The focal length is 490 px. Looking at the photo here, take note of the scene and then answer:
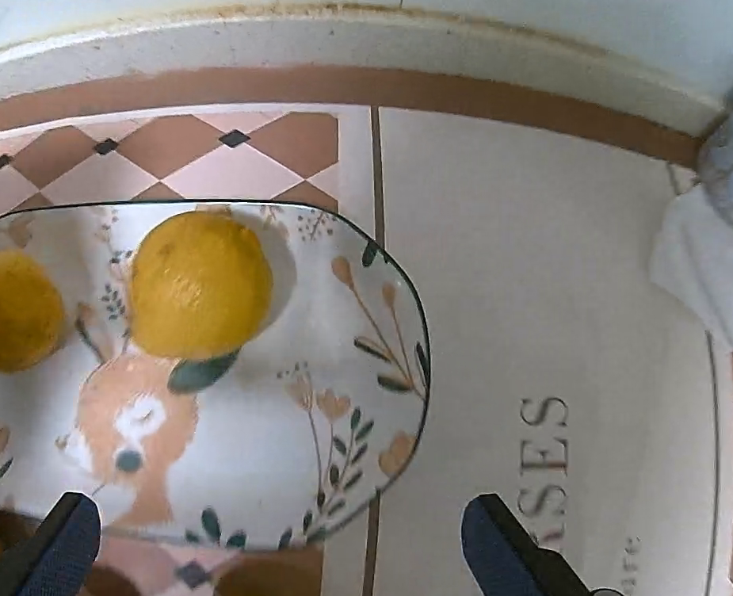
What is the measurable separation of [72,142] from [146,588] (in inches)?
10.81

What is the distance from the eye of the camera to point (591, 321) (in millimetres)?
261

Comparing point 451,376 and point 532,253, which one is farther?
point 532,253

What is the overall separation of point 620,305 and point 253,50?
273 millimetres

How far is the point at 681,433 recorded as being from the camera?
9.69 inches

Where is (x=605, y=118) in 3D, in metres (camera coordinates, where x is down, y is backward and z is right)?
(-0.137, -0.319, 0.182)

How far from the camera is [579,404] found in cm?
24.4

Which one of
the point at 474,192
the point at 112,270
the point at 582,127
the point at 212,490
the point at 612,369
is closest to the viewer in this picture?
the point at 212,490

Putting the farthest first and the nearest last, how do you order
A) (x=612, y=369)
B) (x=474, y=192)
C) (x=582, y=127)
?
(x=582, y=127), (x=474, y=192), (x=612, y=369)

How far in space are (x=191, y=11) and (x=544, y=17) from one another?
0.22m

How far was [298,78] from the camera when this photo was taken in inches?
11.66

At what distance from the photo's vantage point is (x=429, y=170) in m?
0.28

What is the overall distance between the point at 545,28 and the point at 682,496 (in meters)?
0.30

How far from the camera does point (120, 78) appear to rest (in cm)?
28.6

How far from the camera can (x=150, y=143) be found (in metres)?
0.27

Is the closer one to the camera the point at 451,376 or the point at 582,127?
the point at 451,376

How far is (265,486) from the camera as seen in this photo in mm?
203

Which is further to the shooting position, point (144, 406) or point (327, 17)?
point (327, 17)

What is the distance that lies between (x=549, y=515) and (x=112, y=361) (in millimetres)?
237

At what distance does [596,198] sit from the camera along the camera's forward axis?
29.2cm

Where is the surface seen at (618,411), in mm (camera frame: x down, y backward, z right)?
(58, -246, 145)

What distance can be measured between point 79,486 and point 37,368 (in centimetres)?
6.9

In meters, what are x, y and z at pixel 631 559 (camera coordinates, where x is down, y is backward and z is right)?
(0.137, -0.218, 0.157)
